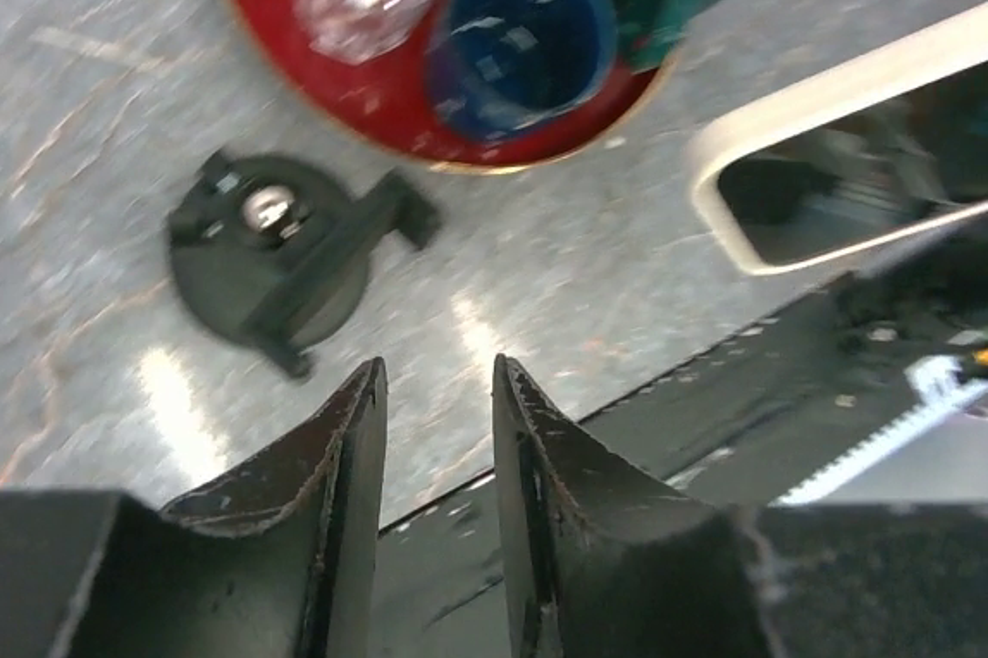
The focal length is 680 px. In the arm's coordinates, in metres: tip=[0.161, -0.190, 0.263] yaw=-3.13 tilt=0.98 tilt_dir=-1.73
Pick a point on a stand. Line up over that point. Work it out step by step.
Stand: pixel (274, 247)
Spot straight below the gripper: (342, 360)
Offset right in the image ≈ -0.039 m
Offset up in the image ≈ 0.062 m
Image right, in the arm's axes = (cos(yaw), sin(yaw)) = (cos(-3.13), sin(-3.13)) = (-1.000, -0.012)
Image up, in the arm's axes = (-sin(yaw), cos(yaw)) = (0.012, -1.000)
Move = offset right × image right + offset up × image up = -0.039 × (-1.000, -0.012) + 0.062 × (0.012, -1.000) = (0.040, -0.062) m
Target = tip + move = (0.161, -0.190) + (0.040, -0.062) = (0.201, -0.252) m
Distance to move = √(0.040² + (-0.062)²) = 0.074 m
Lined up before moving (within 0.02 m)? 0.074 ≥ 0.02, so no
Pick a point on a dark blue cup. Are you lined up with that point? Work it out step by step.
Dark blue cup: pixel (520, 31)
Spot straight below the gripper: (342, 360)
Offset right in the image ≈ 0.101 m
Offset up in the image ≈ 0.195 m
Image right, in the arm's axes = (cos(yaw), sin(yaw)) = (cos(-3.13), sin(-3.13)) = (-1.000, -0.012)
Image up, in the arm's axes = (-sin(yaw), cos(yaw)) = (0.012, -1.000)
Move = offset right × image right + offset up × image up = 0.101 × (-1.000, -0.012) + 0.195 × (0.012, -1.000) = (-0.099, -0.196) m
Target = tip + move = (0.161, -0.190) + (-0.099, -0.196) = (0.062, -0.386) m
Distance to move = √((-0.099)² + (-0.196)²) = 0.220 m
Lined up (within 0.02 m)? 0.220 ≥ 0.02, so no
